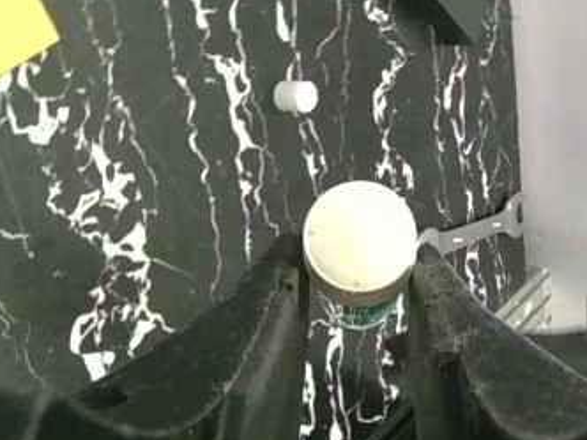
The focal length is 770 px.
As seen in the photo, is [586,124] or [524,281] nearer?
[586,124]

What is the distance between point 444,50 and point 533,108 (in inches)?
7.23

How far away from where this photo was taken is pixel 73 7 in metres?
0.382

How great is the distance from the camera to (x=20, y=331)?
1.271 ft

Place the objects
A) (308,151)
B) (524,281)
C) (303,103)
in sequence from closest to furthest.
(303,103) → (308,151) → (524,281)

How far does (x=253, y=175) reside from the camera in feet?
1.623

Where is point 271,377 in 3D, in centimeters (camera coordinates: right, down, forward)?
(-0.2, 1.8, 9.3)

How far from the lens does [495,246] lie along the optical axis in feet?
2.563

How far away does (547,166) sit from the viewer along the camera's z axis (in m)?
0.809

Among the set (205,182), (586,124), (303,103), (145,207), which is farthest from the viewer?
(586,124)

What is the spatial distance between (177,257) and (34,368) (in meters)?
0.100

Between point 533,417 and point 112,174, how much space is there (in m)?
0.367

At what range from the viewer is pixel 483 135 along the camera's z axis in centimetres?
73.0

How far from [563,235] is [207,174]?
51.3 cm

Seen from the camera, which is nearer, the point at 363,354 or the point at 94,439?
the point at 94,439

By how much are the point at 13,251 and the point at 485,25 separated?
499 millimetres

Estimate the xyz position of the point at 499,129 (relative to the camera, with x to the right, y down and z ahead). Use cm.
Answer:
(20.9, -9.1, 75.6)

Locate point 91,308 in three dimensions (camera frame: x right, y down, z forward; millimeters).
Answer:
(-104, 45, 416)

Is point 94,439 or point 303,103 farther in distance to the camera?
point 303,103

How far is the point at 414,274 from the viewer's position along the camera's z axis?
0.407 ft

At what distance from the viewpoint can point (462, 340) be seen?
93 millimetres

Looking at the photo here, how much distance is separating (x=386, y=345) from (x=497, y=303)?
0.225m

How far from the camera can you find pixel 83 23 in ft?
1.273
